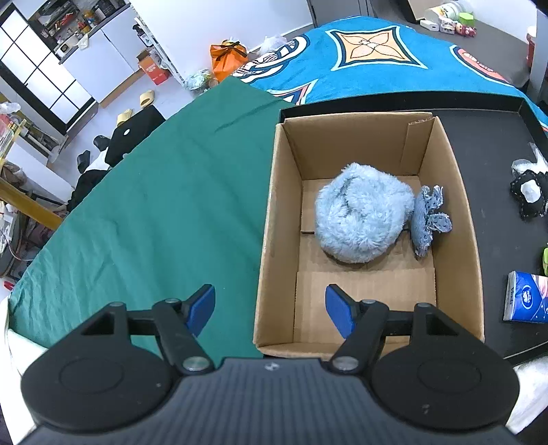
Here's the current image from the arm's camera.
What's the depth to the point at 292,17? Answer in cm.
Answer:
108.7 cm
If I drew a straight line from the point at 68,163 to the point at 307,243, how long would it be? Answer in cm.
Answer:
236.4 cm
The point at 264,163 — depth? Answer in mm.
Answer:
325 mm
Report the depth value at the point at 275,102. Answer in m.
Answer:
0.370 m
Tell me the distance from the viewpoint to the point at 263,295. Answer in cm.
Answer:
15.3 cm
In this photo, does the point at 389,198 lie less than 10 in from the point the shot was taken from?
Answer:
yep
